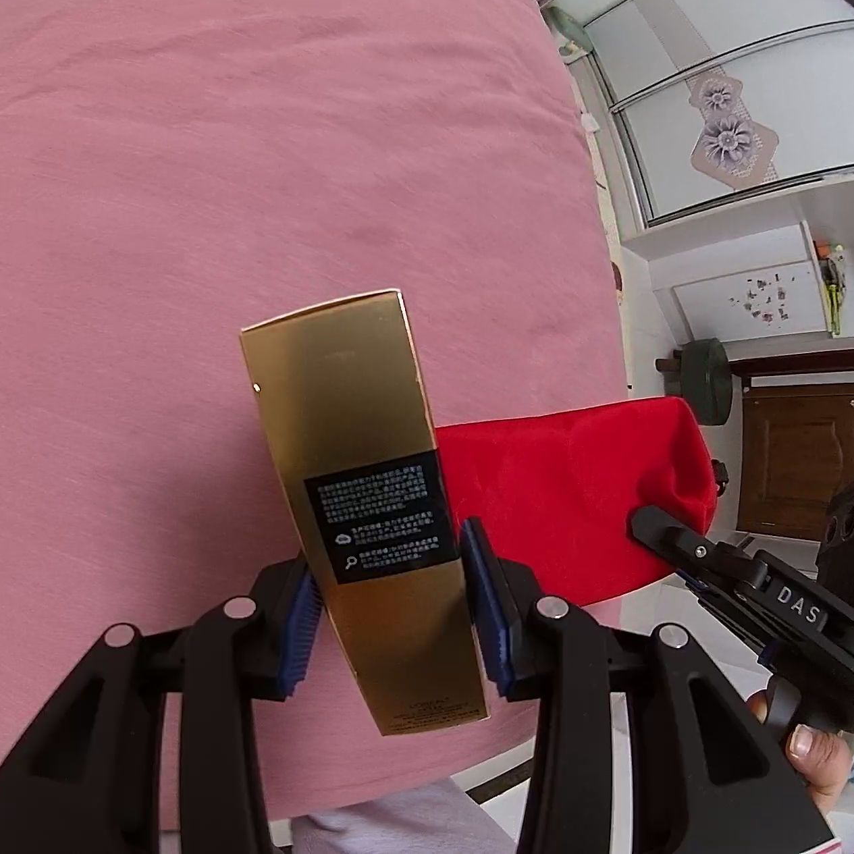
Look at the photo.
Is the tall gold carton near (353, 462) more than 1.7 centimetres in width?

yes

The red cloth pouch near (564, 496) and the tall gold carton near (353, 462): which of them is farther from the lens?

Probably the red cloth pouch.

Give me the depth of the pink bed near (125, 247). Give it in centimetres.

About 18.2 centimetres from the camera.

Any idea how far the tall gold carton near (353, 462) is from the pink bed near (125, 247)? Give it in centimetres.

It comes to 20.4 centimetres.

